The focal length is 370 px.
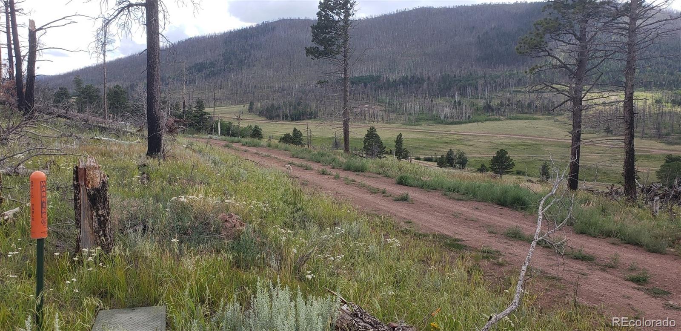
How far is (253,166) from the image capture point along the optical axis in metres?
13.2

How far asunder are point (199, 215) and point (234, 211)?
2.61 ft

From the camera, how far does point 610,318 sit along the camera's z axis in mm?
4215

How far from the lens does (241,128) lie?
66688 millimetres

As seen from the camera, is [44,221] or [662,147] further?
[662,147]

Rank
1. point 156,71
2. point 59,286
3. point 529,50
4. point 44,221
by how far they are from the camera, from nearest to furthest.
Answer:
point 44,221 → point 59,286 → point 156,71 → point 529,50

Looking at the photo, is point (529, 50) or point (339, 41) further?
point (339, 41)

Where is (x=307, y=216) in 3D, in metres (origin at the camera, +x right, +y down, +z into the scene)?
(-0.66, 1.01, 7.30)

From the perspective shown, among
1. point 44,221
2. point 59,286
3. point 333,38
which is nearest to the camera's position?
point 44,221

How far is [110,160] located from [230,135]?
3694 centimetres

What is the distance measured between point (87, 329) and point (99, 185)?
4.73 feet

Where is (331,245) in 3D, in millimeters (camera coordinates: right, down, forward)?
(-129, 1186, 5441)

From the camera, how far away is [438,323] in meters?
3.48

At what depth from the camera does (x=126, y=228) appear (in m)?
4.58

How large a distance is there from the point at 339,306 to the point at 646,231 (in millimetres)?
7860

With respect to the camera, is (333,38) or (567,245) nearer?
(567,245)

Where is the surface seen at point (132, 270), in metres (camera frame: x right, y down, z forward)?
(-2.00, 1.01, 3.52)

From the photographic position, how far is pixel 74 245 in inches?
157

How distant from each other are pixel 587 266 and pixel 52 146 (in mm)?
11391

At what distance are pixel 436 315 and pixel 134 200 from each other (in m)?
4.62

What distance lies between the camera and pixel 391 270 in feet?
16.1

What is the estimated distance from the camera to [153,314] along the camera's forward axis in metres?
2.97

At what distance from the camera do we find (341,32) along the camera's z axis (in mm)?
23109
